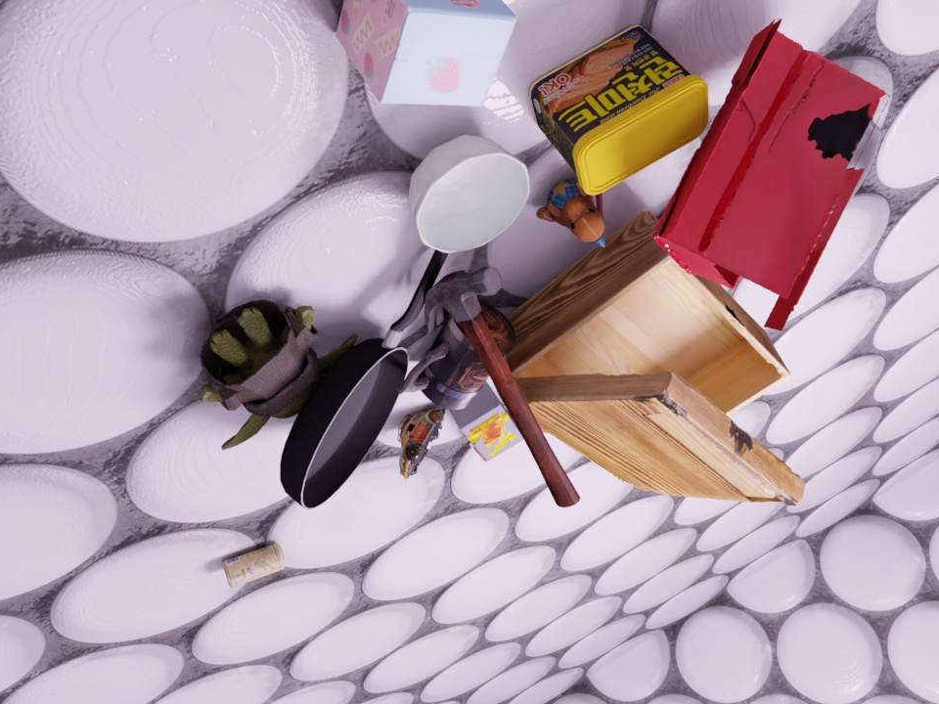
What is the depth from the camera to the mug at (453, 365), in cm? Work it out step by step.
Edge pixels: (495, 306), (432, 402)
Actual size across the line of sight ≈ 13.2 cm
Size in the image = sqrt((495 - 432)^2 + (402 - 306)^2) = 115 px
Focal length ≈ 900 px
Depth = focal length * actual size / size in the image = 900 * 13.2 / 115 = 103.3 cm
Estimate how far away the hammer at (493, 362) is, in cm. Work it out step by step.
Edge pixels: (475, 269), (562, 507)
Actual size across the line of sight ≈ 27.0 cm
Size in the image = sqrt((562 - 475)^2 + (507 - 269)^2) = 253 px
Depth = focal length * actual size / size in the image = 900 * 27.0 / 253 = 96.0 cm
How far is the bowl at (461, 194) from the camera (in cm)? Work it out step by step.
Edge pixels: (409, 194), (529, 194)
Actual size across the line of sight ≈ 11.3 cm
Size in the image = 529 - 409 = 120 px
Depth = focal length * actual size / size in the image = 900 * 11.3 / 120 = 84.8 cm
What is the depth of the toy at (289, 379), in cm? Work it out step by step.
Edge pixels: (317, 330), (221, 447)
Actual size across the line of sight ≈ 15.1 cm
Size in the image = sqrt((317 - 221)^2 + (447 - 330)^2) = 151 px
Depth = focal length * actual size / size in the image = 900 * 15.1 / 151 = 90.0 cm
